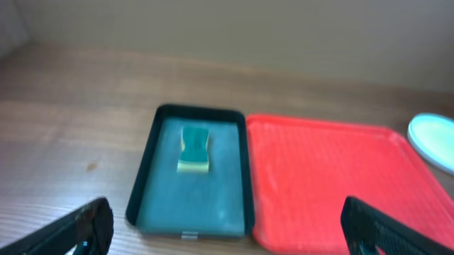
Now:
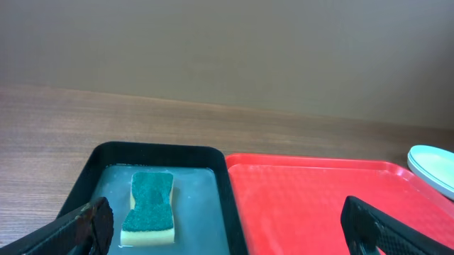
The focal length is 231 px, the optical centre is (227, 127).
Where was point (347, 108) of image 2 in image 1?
[369, 73]
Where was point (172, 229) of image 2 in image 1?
[207, 165]
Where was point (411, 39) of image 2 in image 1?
out of view
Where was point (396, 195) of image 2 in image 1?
[381, 156]
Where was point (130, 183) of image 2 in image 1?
[180, 133]
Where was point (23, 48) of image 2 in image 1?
[94, 19]
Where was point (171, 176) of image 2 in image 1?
[207, 131]
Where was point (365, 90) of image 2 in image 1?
[390, 56]
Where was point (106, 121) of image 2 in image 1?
[159, 82]
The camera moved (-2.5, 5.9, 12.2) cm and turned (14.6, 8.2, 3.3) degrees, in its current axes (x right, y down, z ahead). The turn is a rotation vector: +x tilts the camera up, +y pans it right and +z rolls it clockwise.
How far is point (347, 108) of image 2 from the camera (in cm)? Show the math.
In image 1: (369, 73)
Lens distortion: small
Corrected for the turn = (369, 73) rotated by (-14.6, -8.2, -3.3) degrees = (322, 128)
Shift in x = 322 − 347 = -25 px
Pixels from centre = 322 − 227 = 95 px
Depth = (focal length × move right − pixels from centre × move ahead) ÷ shift = (231 × (-2.5) − 95 × 12.2) ÷ (-25) = (-577.5 − 1159) ÷ (-25) = -1736.5 ÷ (-25) = 69.5 cm
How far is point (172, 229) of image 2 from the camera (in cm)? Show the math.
In image 1: (207, 165)
Lens distortion: small
Corrected for the turn = (207, 165) rotated by (-14.6, -8.2, -3.3) degrees = (174, 234)
Shift in y = 234 − 229 = 5 px, too small to triangulate
Estimated depth ≈ 25.1 cm
